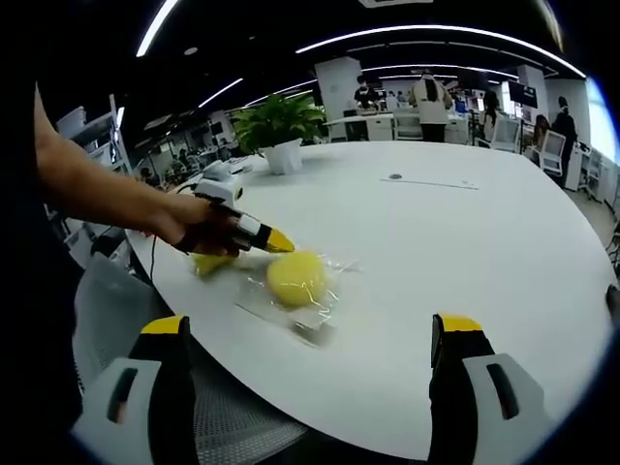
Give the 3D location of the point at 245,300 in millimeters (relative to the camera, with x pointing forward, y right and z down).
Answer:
(288, -101, 110)

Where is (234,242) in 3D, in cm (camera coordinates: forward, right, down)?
(31.0, -12.3, 2.1)

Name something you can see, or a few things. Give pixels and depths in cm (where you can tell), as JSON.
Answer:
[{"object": "clear plastic wrap", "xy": [315, 325]}, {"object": "round white table", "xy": [466, 242], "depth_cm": 27.3}, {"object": "potted plant", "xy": [279, 130], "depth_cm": 69.2}, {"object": "mesh chair", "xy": [228, 416]}, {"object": "round yellow silicone block", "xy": [297, 275], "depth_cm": 25.5}]

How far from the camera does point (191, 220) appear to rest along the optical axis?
257 millimetres

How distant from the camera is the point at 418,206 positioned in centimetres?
39.8

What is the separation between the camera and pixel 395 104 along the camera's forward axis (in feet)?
14.497

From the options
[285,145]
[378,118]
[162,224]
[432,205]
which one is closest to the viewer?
[162,224]

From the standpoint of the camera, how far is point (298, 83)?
15.605ft

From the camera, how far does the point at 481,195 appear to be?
374 mm

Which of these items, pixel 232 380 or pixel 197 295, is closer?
pixel 232 380

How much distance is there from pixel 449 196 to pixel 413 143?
61.6 centimetres

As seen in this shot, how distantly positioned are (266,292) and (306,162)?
74.3 centimetres

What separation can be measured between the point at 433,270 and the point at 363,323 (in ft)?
0.423

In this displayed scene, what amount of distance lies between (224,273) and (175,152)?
245.83 inches

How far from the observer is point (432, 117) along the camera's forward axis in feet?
6.403

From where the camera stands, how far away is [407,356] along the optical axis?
0.549 ft

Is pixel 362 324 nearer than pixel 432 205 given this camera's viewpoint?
Yes

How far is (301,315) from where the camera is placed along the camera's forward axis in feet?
0.800
